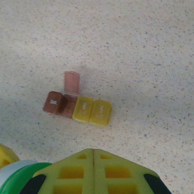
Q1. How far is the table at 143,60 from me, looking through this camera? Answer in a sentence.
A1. In camera coordinates, the table at 143,60 has a depth of 0.295 meters.

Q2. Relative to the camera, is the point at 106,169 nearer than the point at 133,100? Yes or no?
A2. yes

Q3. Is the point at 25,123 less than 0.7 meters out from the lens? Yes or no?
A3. yes

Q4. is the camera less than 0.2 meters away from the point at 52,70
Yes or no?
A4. no

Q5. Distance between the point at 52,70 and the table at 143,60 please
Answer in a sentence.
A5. Taking depth into account, the point at 52,70 and the table at 143,60 are 0.181 meters apart.

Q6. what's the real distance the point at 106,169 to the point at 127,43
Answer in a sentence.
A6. Going straight from the point at 106,169 to the point at 127,43 covers 0.286 meters.

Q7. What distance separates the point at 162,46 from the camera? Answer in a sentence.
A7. The camera is separated from the point at 162,46 by 0.298 meters.

